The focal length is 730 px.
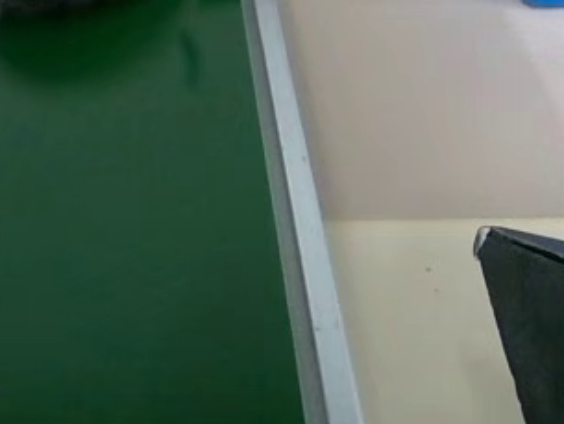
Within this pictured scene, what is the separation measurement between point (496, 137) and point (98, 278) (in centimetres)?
15.1

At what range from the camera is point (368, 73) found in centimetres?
27.7

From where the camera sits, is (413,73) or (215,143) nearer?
(215,143)

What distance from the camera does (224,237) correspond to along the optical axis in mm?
156

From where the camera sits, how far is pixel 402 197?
0.242 meters

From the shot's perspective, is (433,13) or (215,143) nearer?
(215,143)

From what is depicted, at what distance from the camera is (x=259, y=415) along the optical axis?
0.132m

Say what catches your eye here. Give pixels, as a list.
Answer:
- green conveyor (122,328)

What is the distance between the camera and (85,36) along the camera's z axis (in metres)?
0.206

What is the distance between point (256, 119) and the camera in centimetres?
17.5

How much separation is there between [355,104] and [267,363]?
15.0cm

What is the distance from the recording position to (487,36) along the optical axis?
281 mm

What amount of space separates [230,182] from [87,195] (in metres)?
0.034

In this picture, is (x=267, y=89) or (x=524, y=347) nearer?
(x=524, y=347)

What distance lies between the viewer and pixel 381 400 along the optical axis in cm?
20.1

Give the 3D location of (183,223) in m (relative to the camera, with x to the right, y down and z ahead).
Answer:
(-0.022, 0.002, 0.160)

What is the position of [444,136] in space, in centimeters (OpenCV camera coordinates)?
(5.3, -2.5, 25.5)

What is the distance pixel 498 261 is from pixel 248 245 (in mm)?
59
